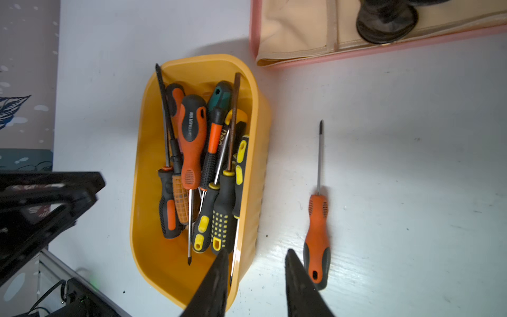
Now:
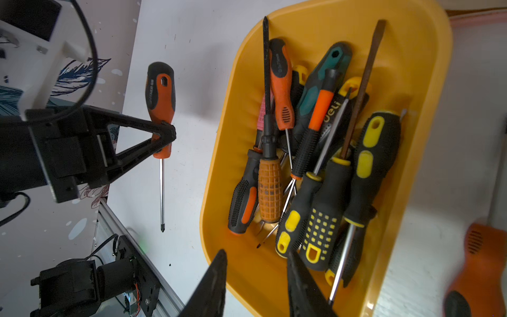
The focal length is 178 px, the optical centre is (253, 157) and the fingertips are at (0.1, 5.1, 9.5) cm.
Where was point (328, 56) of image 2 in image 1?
[214, 93]
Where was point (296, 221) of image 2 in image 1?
[206, 223]
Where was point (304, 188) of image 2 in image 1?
[209, 196]
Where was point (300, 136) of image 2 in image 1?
[203, 156]
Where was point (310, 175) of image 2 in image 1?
[211, 185]
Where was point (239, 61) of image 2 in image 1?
[146, 102]
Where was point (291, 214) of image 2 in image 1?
[202, 219]
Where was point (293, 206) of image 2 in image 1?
[202, 212]
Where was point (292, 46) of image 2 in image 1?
[188, 86]
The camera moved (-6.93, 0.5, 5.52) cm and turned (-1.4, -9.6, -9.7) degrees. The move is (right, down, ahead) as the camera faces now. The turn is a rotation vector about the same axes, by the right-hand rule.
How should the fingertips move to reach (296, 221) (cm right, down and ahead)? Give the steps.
In image 1: (206, 223)
Lens distortion: small
Without the rotation = (206, 223) rotated by (1.4, 9.6, 9.7) degrees = (227, 210)
Shift in x = 227 - 296 = -69 px
Pixels from centre = 227 - 253 = -26 px
Depth = (focal length * move right - pixels from centre * move ahead) / shift = (178 * (-6.93) - (-26) * 5.52) / (-69) = (-1233.54 - (-143.52)) / (-69) = -1090.02 / (-69) = 15.8 cm
Right of the camera ~ 3.8 cm
Down from the camera ~ 5.3 cm
From the fingertips = (right, down, depth) - fingertips = (3.8, 5.3, 15.8) - (0.1, 5.1, 9.5) = (3.7, 0.2, 6.3) cm
Would the fingertips close on that exact spot? no
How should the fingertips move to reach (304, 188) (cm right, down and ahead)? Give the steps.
In image 1: (209, 196)
Lens distortion: small
Without the rotation = (209, 196) rotated by (1.4, 9.6, 9.7) degrees = (234, 185)
Shift in x = 234 - 304 = -70 px
Pixels from centre = 234 - 253 = -19 px
Depth = (focal length * move right - pixels from centre * move ahead) / shift = (178 * (-6.93) - (-19) * 5.52) / (-70) = (-1233.54 - (-104.88)) / (-70) = -1128.66 / (-70) = 16.1 cm
Right of the camera ~ 4.5 cm
Down from the camera ~ 2.6 cm
From the fingertips = (right, down, depth) - fingertips = (4.5, 2.6, 16.1) - (0.1, 5.1, 9.5) = (4.4, -2.5, 6.6) cm
Would the fingertips close on that exact spot? no
